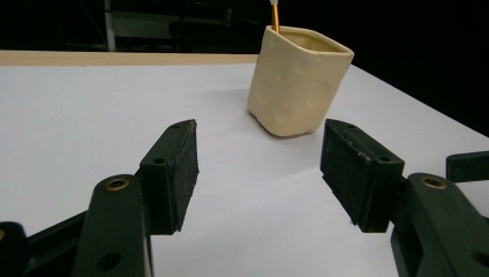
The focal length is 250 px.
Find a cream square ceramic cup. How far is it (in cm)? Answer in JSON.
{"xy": [305, 60], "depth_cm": 24.0}
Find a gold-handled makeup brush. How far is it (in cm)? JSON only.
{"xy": [276, 23], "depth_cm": 28.0}
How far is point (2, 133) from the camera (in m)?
0.219
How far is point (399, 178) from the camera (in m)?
0.076
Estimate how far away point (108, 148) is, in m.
0.232
